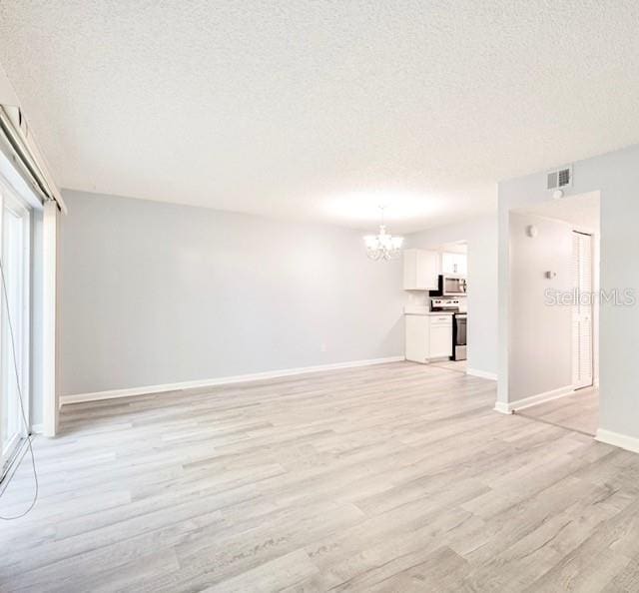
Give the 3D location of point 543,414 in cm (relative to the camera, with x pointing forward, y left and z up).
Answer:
(354, -230, -121)

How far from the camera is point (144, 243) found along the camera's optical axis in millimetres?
4383

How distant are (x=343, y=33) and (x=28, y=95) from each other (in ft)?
6.38

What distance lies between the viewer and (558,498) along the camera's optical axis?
6.81 feet

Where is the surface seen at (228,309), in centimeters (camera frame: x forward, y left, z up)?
(492, 130, -19)

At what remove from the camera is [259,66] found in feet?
6.00

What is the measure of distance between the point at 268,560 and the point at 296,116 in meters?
2.55

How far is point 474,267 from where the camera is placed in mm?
5430

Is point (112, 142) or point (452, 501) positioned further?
point (112, 142)

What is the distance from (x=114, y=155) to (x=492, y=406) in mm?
4505

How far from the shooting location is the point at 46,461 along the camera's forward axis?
258cm

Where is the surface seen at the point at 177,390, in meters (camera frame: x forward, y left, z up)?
(4.47, 1.85, -1.22)

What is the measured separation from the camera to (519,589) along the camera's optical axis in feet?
4.67

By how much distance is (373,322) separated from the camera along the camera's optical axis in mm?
6301

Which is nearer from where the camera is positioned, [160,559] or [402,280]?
[160,559]

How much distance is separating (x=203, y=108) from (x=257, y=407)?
292 cm

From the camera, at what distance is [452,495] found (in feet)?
6.91

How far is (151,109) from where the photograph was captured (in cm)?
226

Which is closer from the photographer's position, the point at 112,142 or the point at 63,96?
the point at 63,96

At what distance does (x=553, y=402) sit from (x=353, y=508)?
3135 millimetres

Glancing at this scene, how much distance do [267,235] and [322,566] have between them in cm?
433

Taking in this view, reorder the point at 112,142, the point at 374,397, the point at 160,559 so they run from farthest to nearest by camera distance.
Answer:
the point at 374,397
the point at 112,142
the point at 160,559

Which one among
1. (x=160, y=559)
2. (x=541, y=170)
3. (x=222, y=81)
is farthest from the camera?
(x=541, y=170)
